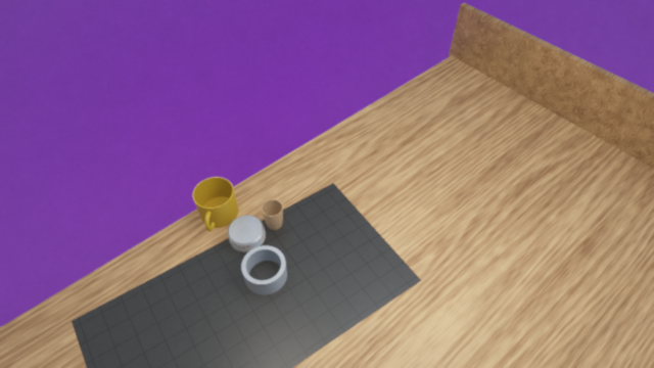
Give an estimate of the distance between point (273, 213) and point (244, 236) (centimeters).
9.9

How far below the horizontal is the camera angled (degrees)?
50

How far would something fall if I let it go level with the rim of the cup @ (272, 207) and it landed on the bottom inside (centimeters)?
6.1

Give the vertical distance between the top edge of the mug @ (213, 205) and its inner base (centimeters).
7.3

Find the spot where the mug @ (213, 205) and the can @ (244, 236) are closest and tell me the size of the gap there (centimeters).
1.8

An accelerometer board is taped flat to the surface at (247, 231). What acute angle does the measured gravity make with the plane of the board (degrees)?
90

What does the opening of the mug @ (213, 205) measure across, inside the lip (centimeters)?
9.0

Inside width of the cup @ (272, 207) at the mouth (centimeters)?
4.6

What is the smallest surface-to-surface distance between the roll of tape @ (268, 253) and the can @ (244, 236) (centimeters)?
2.3

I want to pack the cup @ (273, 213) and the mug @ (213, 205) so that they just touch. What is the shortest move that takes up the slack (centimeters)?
7.2

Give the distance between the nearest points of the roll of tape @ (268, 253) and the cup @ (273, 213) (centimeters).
6.8

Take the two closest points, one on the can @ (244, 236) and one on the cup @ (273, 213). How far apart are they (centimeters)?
0.7

